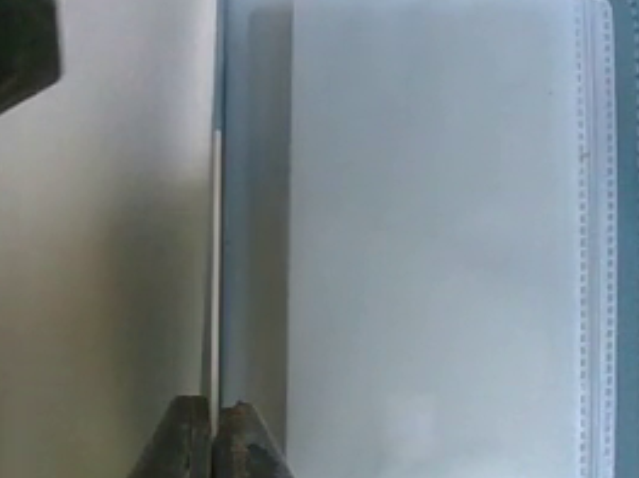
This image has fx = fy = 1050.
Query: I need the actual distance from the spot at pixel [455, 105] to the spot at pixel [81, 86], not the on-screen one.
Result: ~6.6 cm
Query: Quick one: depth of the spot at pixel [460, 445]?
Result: ~18.2 cm
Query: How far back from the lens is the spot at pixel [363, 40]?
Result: ~19.0 cm
